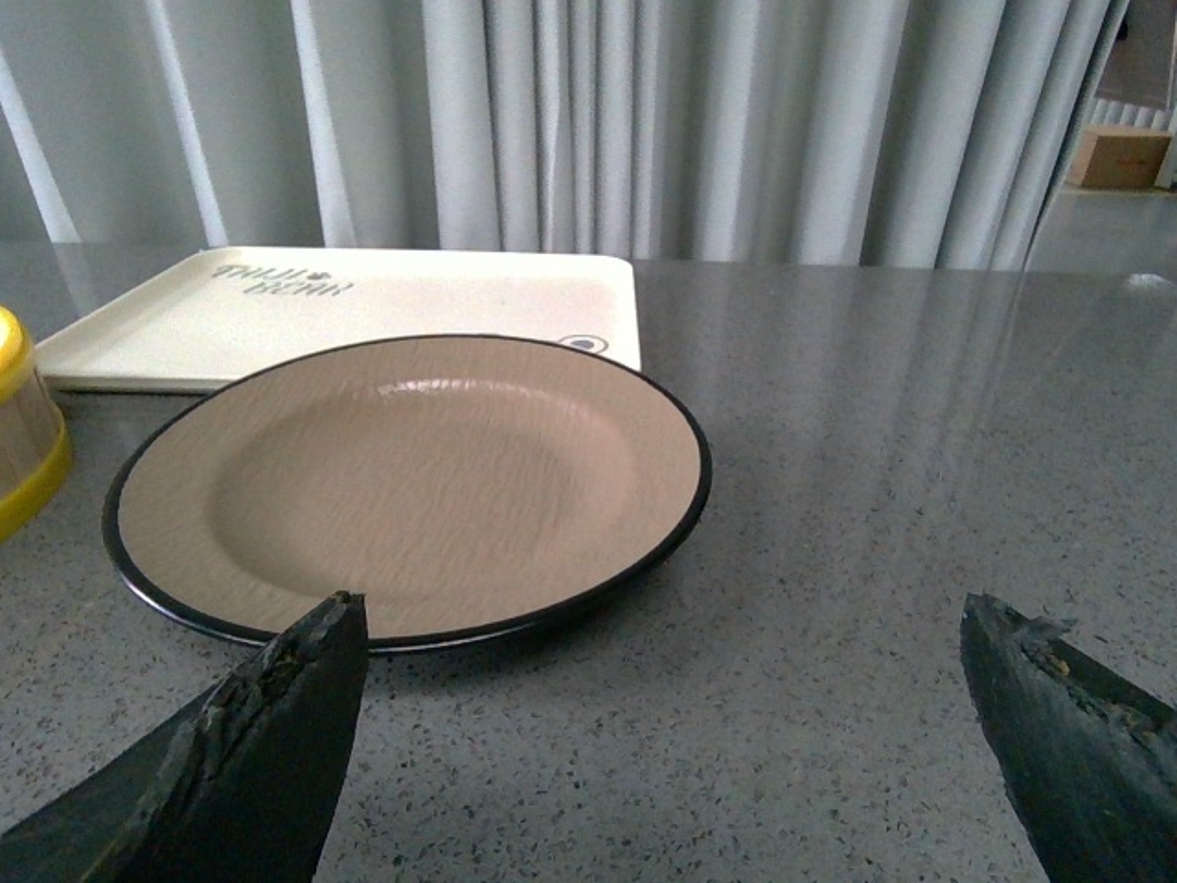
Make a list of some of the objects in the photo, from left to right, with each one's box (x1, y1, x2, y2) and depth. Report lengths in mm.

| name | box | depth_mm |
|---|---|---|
| yellow and brown jar | [0, 307, 72, 543] | 335 |
| gray curtain | [0, 0, 1124, 269] | 662 |
| white rectangular tray | [37, 247, 640, 392] | 548 |
| beige plate | [105, 337, 710, 651] | 318 |

